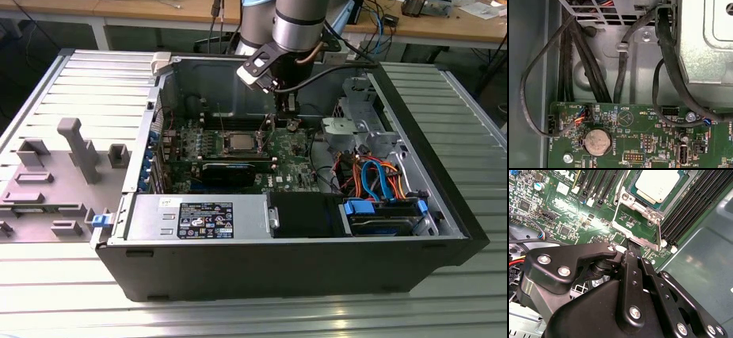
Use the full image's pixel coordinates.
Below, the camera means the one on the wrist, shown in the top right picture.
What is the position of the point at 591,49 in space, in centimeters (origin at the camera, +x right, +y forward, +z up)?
(-2.4, 23.9, 2.9)

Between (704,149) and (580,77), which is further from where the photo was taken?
(580,77)

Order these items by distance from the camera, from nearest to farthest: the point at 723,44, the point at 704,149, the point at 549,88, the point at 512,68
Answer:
the point at 723,44
the point at 512,68
the point at 704,149
the point at 549,88

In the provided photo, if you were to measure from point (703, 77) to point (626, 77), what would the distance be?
109 mm

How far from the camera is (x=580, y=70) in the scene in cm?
23.6

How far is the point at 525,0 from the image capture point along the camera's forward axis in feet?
0.615

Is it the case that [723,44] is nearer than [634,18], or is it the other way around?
[723,44]

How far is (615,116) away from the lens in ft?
0.699

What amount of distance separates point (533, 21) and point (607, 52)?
64mm

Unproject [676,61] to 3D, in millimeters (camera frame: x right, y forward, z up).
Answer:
(28, 138, 11)

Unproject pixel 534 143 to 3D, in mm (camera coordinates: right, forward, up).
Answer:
(-62, 201, -44)

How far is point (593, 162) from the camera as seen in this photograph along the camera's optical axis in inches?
8.34

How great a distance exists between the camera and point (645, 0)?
0.564 feet

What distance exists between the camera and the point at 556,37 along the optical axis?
0.670ft

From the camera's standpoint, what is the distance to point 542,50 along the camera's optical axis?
0.195 m

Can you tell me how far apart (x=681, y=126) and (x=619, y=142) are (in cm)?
5.0

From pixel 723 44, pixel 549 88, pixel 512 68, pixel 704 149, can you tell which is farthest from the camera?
pixel 549 88

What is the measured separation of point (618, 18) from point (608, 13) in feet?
0.042

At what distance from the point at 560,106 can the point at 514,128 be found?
1.93 inches

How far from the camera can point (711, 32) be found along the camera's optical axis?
0.423 ft

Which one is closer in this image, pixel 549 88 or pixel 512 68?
pixel 512 68

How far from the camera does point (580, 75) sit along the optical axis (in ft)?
0.774
